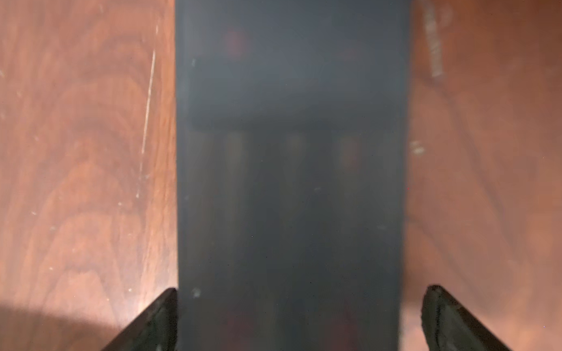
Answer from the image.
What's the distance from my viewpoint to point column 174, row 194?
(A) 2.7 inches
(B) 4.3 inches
B
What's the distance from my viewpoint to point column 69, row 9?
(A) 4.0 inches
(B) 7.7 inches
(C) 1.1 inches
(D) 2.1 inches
A
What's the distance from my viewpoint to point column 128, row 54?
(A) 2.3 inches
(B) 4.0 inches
B
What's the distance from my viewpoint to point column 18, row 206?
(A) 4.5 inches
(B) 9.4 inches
A
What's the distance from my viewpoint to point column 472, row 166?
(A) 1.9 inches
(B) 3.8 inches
B
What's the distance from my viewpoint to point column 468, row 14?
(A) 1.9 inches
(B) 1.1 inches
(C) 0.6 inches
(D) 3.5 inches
D
